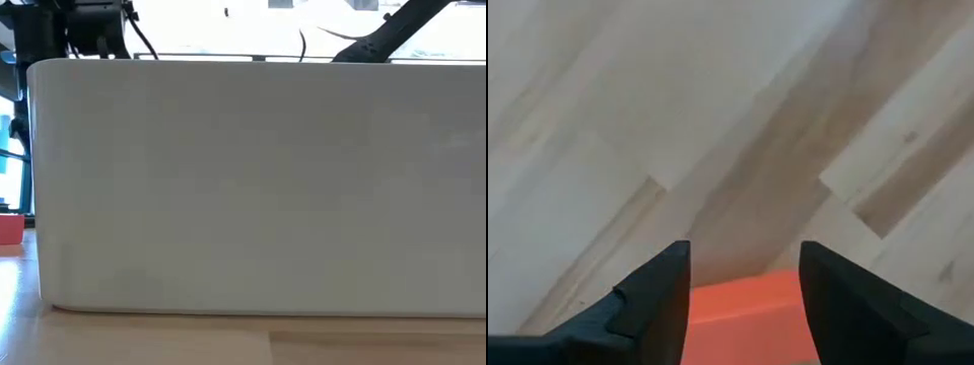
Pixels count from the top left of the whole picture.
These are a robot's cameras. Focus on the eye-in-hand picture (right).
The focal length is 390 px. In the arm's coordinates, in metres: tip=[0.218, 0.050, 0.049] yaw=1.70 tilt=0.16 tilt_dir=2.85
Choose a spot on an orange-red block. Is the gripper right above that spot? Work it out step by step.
Orange-red block: at (744, 328)
Where the gripper would land: (729, 206)
Error right in the picture ≈ 0.003 m
Error up in the picture ≈ -0.046 m
Picture right, in the arm's axes = (cos(yaw), sin(yaw)) = (cos(1.70), sin(1.70)) = (-0.129, 0.992)
Picture up, in the arm's axes = (-sin(yaw), cos(yaw)) = (-0.992, -0.129)
Move = error right × picture right + error up × picture up = 0.003 × (-0.129, 0.992) + (-0.046) × (-0.992, -0.129) = (0.045, 0.009) m
New position = tip + move = (0.218, 0.050) + (0.045, 0.009) = (0.263, 0.059) m
Length of the move = √(0.045² + 0.009²) = 0.046 m
Lined up (within 0.02 m)? 0.046 ≥ 0.02, so no
